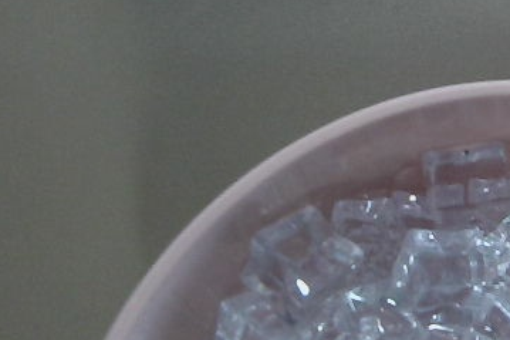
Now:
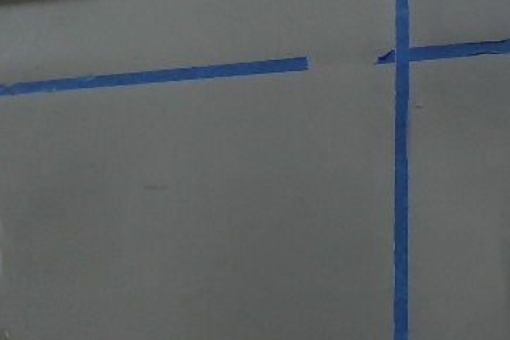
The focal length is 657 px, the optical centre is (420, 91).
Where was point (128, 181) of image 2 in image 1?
out of view
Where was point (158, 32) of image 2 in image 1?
out of view
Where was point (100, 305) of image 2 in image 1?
out of view
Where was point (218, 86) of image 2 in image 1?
out of view
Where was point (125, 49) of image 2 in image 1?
out of view
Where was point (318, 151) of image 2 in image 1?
out of view
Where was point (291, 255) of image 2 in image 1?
out of view
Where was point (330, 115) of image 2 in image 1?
out of view
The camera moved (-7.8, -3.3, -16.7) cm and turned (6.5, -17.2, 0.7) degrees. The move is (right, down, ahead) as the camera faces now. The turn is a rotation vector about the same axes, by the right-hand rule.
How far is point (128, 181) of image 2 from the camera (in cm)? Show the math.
Match in image 1: out of view, so can't triangulate
Depth by eye ≈ 50.0 cm
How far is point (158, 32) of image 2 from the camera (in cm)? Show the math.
Match in image 1: out of view, so can't triangulate
Depth by eye ≈ 52.4 cm
